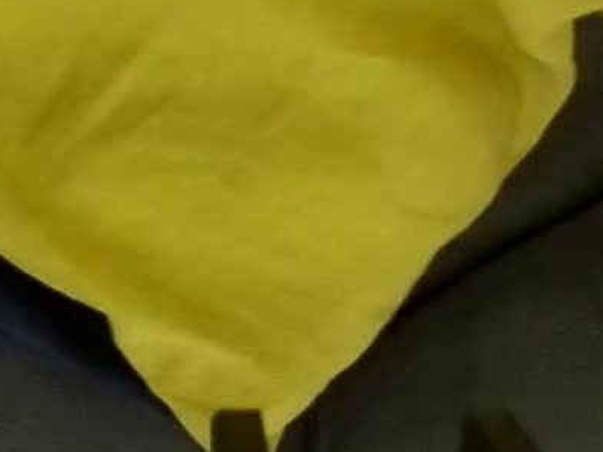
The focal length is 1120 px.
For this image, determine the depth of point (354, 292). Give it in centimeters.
The depth is 38.9 centimeters.
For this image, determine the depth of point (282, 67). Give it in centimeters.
The depth is 33.3 centimeters.
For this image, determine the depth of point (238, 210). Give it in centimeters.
The depth is 36.2 centimeters.
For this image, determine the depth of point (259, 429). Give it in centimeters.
The depth is 15.8 centimeters.
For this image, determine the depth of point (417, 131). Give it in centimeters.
The depth is 35.2 centimeters.
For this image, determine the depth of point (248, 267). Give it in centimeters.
The depth is 37.5 centimeters.
